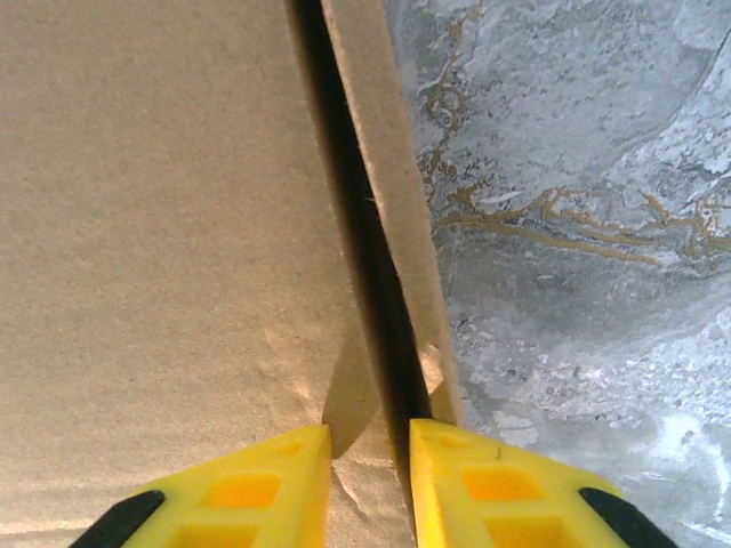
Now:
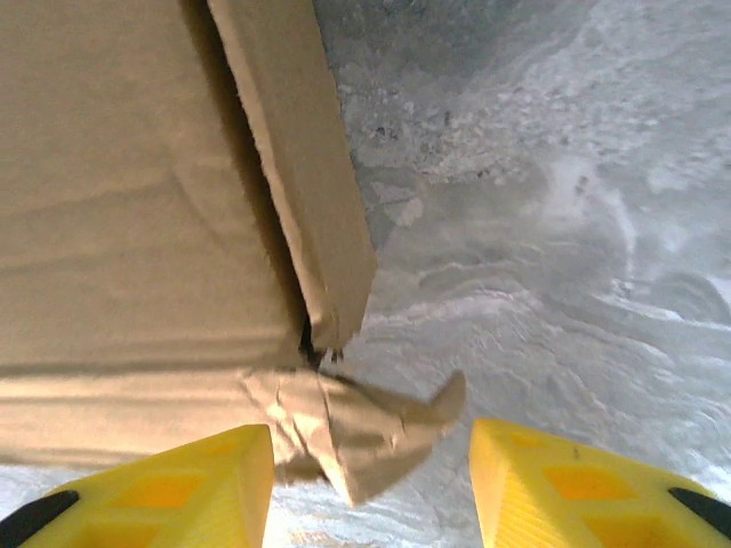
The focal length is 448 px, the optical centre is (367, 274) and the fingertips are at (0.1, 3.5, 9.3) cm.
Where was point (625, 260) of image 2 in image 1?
[718, 499]
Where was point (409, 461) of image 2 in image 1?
out of view
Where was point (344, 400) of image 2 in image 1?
out of view
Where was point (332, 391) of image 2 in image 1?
out of view
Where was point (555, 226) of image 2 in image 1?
[658, 465]
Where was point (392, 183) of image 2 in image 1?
[513, 413]
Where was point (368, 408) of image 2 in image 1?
out of view
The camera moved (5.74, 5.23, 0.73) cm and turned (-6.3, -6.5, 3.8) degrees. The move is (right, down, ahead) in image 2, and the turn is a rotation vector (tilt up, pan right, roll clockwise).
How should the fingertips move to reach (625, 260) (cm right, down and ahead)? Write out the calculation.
Same point in image 1: (718, 499)
Lens distortion: small
With the camera's turn undone = (718, 499) rotated by (6.3, 6.5, -3.8) degrees = (802, 434)
Shift in x = 802 - 625 = 177 px
Pixels from centre = 802 - 367 = 435 px
Depth = (focal length * move right - pixels from centre * move ahead) / shift = (448 * 5.74 - 435 * 0.73) / 177 = (2571.52 - 317.55) / 177 = 2253.97 / 177 = 12.7 cm
Right of the camera = (x - centre x) * depth / focal length = (625 - 367) * 12.7 / 448 = 7.3 cm
Down from the camera = (y - centre y) * depth / focal length = (260 - 274) * 12.7 / 448 = -0.4 cm
Offset = (right, down, depth) - fingertips = (7.3, -0.4, 12.7) - (0.1, 3.5, 9.3) = (7.2, -3.9, 3.4) cm
Between the fingers? no
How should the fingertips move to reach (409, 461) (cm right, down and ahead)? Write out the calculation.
Same point in image 1: out of view, so can't triangulate
Depth ≈ 10.8 cm
Right of the camera = (x - centre x) * depth / focal length = (409 - 367) * 10.8 / 448 = 1.0 cm
Down from the camera = (y - centre y) * depth / focal length = (461 - 274) * 10.8 / 448 = 4.5 cm
Offset = (right, down, depth) - fingertips = (1.0, 4.5, 10.8) - (0.1, 3.5, 9.3) = (0.9, 1.0, 1.5) cm
Between the fingers? maybe
